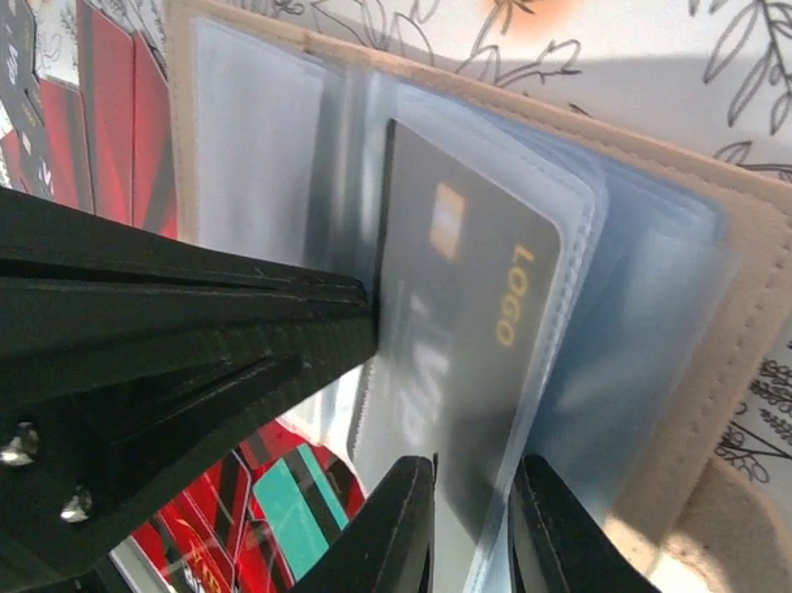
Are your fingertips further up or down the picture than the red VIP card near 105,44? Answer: Down
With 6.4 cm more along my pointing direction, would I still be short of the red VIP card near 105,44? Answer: Yep
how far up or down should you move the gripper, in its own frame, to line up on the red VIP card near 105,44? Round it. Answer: Up 6 cm
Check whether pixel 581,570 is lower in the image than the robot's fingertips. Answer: Yep
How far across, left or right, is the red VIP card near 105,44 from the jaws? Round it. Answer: Left 14 cm
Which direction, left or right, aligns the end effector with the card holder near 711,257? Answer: Right
